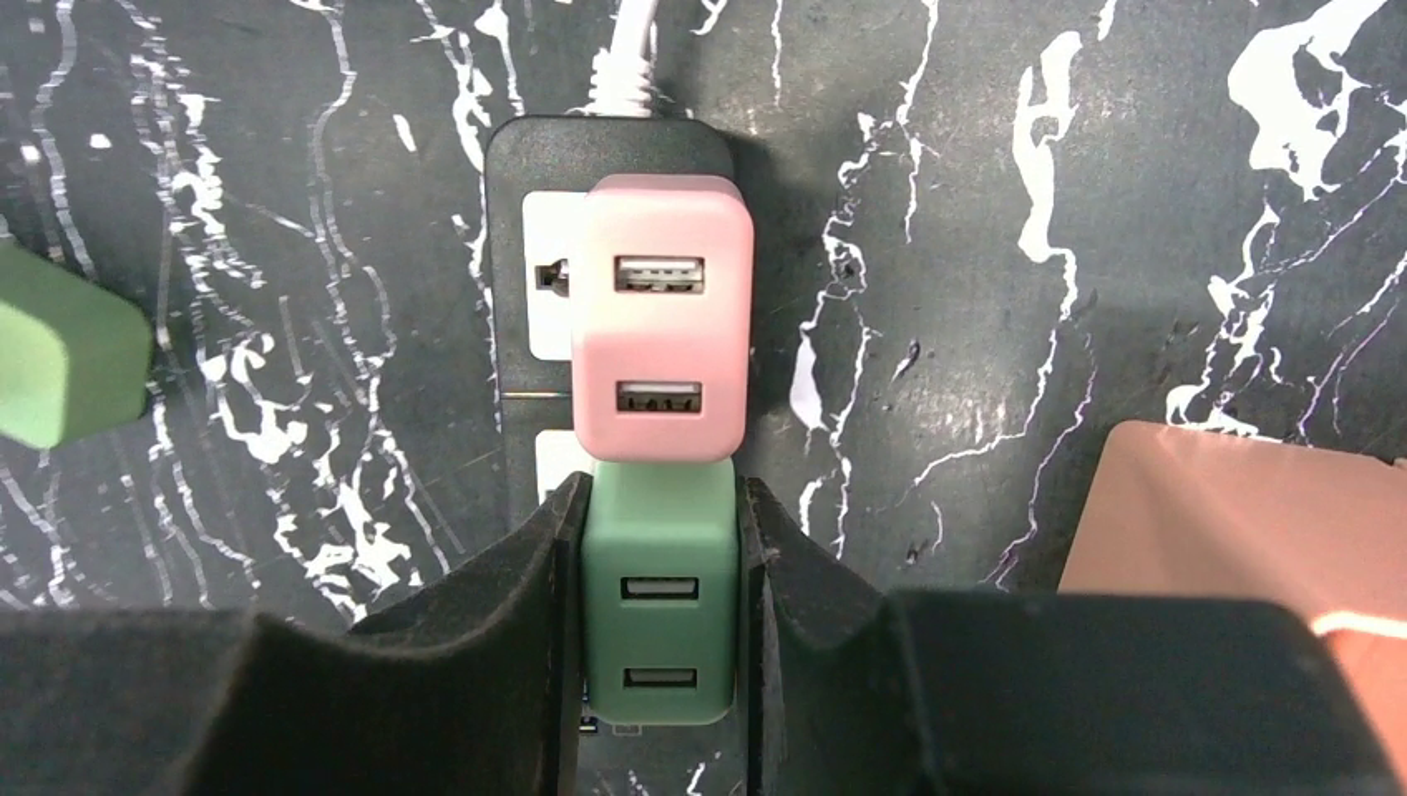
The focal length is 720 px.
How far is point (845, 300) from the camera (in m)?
0.194
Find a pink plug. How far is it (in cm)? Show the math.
Position in the image: (661, 264)
Edges: (573, 318), (749, 318)
Apparent span = 749 - 573 = 176 px
Actual span ~ 2.5 cm
Distance from the camera = focal length * actual span / apparent span = 720 * 2.5 / 176 = 10.2 cm
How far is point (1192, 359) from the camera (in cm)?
18.3
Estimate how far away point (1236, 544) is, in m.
0.134
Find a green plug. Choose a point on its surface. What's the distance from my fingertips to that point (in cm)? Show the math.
Where the fingertips would meet: at (666, 490), depth ~ 14.9 cm
Green plug: at (75, 335), depth ~ 21.3 cm
Ahead = object depth - fingertip depth = 21.3 - 14.9 = 6.4 cm
Right of the fingertips ~ -18.1 cm
Down from the fingertips ~ -3.8 cm
Total distance = sqrt(ahead**2 + right**2 + down**2) = sqrt(6.4**2 + (-18.1)**2 + (-3.8)**2) = 19.6 cm
